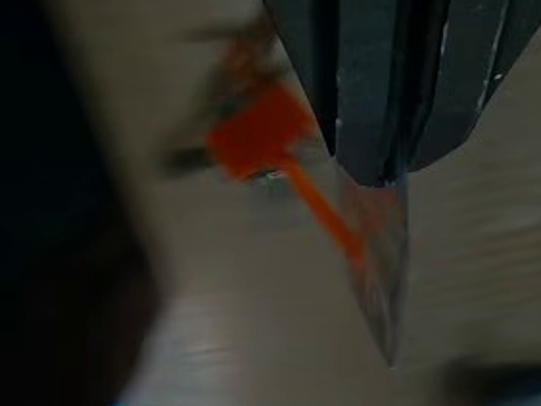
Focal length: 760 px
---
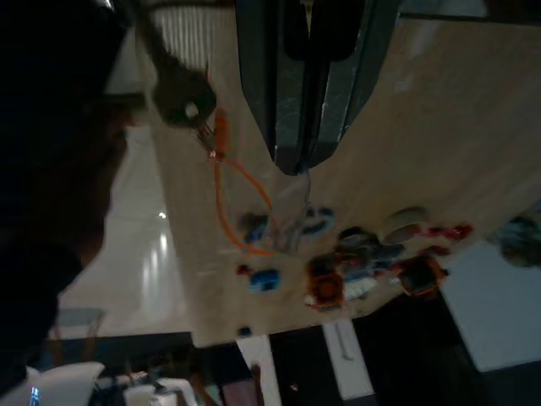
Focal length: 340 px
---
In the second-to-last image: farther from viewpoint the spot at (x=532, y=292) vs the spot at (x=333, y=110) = spot at (x=532, y=292)
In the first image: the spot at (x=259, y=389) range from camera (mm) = 321
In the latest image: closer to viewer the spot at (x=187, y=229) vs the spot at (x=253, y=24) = spot at (x=253, y=24)
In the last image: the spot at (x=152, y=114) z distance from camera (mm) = 279
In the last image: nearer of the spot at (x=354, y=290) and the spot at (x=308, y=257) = spot at (x=308, y=257)
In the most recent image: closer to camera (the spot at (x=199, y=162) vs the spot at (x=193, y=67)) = spot at (x=193, y=67)
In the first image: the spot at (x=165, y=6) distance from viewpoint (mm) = 195
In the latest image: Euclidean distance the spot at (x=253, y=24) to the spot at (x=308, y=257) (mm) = 588
